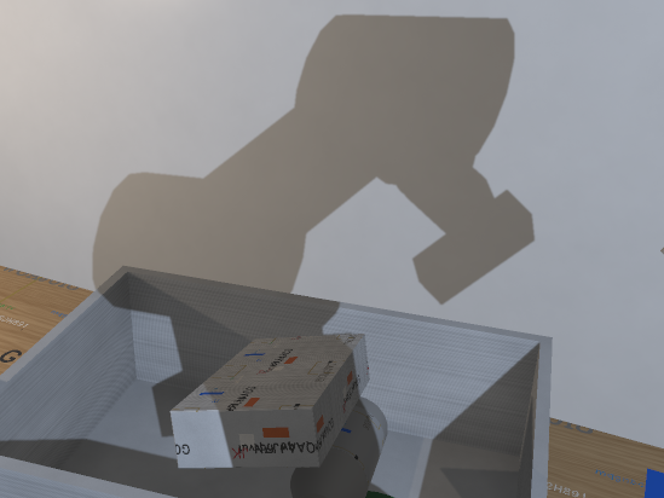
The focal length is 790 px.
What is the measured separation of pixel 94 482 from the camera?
47.5 cm

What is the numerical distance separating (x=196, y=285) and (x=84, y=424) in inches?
5.93

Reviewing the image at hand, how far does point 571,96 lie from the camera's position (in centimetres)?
75.8

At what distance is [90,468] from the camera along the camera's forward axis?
652 millimetres

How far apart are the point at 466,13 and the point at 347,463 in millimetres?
457

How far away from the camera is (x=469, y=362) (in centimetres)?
65.8

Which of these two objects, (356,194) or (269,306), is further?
(356,194)

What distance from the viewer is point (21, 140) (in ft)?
3.505

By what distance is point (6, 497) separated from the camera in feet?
1.618

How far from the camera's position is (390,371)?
683 millimetres

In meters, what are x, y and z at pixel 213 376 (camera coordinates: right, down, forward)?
(-0.084, 0.090, 0.561)

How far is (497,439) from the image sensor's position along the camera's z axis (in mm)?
683

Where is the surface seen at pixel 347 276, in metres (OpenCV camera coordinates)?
(0.019, 0.032, 0.944)

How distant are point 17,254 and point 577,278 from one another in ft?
2.594

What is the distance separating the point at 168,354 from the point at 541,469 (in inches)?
14.69
